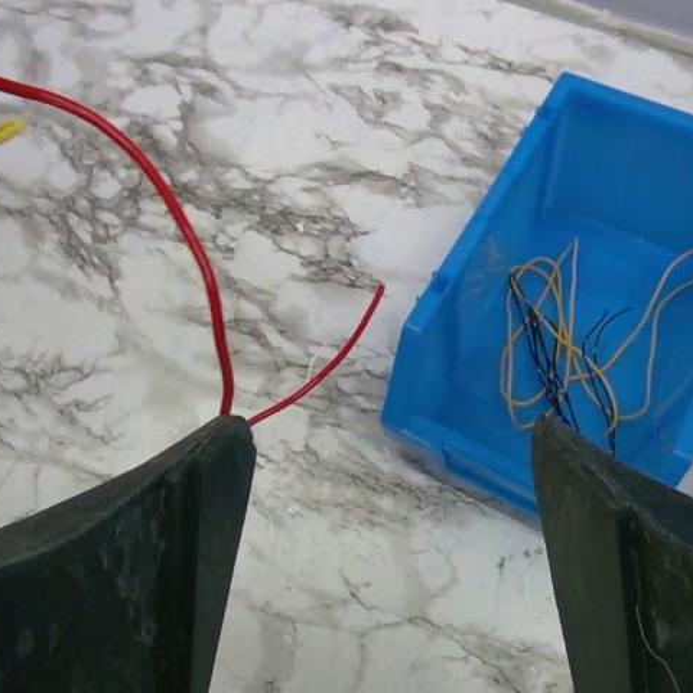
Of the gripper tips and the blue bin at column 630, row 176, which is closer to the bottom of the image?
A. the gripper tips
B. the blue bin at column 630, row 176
A
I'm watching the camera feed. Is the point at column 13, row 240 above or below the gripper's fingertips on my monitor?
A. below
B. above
B
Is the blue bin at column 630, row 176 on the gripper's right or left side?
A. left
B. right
B
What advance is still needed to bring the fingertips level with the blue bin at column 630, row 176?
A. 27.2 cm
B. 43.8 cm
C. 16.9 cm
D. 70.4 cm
A
